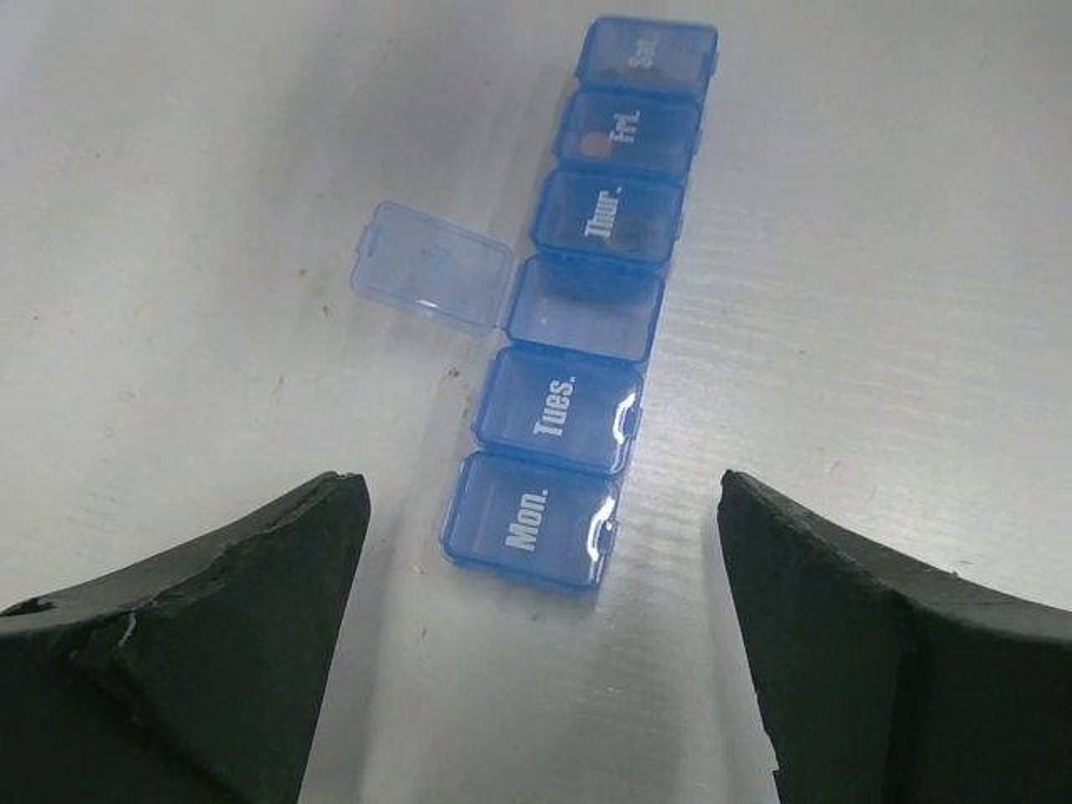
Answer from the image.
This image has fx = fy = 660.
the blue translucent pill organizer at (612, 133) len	4.0cm
